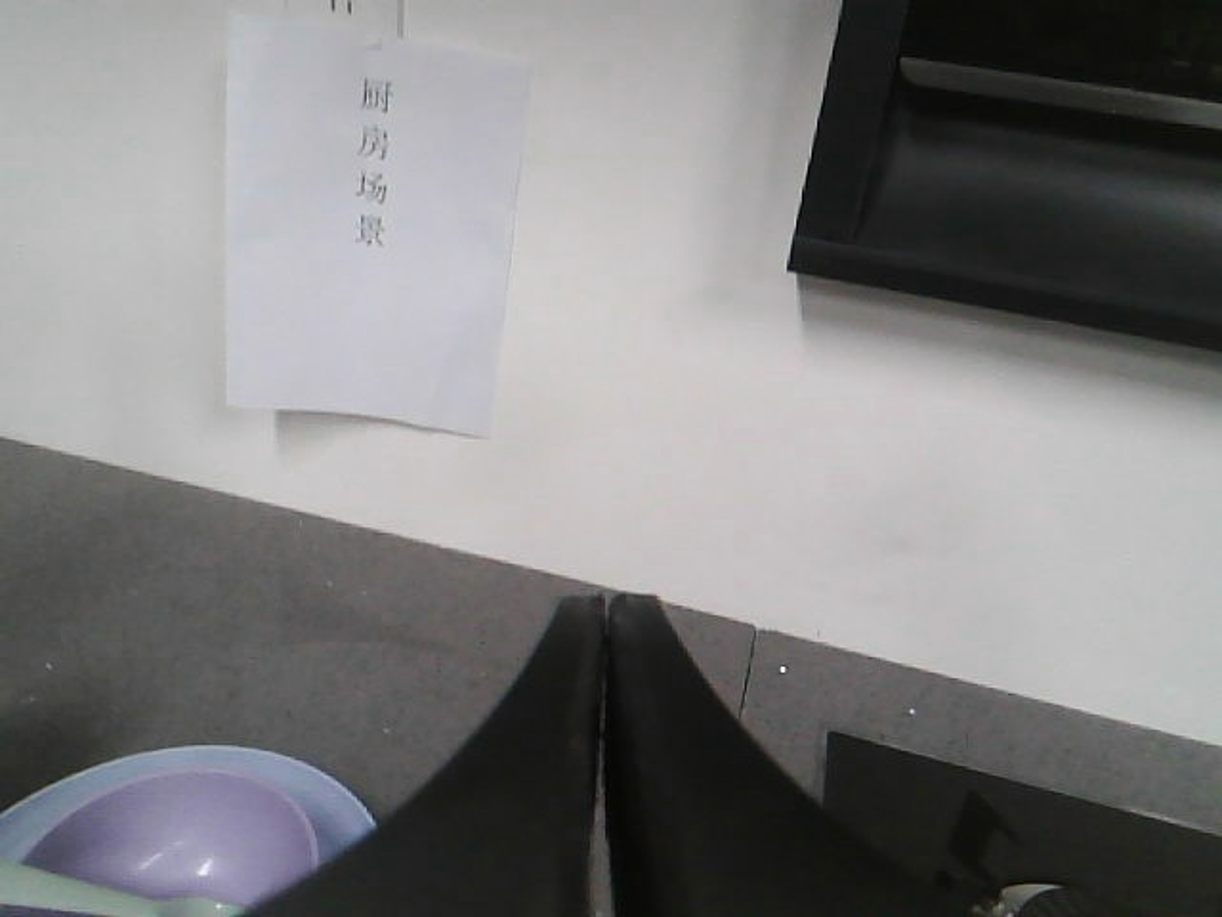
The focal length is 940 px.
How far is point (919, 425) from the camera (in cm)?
67.0
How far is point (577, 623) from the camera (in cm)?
10.6
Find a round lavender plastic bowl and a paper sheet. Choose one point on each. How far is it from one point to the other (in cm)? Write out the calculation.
Round lavender plastic bowl: pixel (218, 835), depth ~ 50.3 cm
Paper sheet: pixel (371, 157), depth ~ 66.8 cm
Offset in the image plane ~ 40.8 cm
Depth offset = 66.8 - 50.3 = 16.5 cm
Distance = sqrt(offset in the image plane**2 + depth offset**2) = sqrt(40.8**2 + 16.5**2) = 44.0 cm
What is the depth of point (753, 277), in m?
0.660
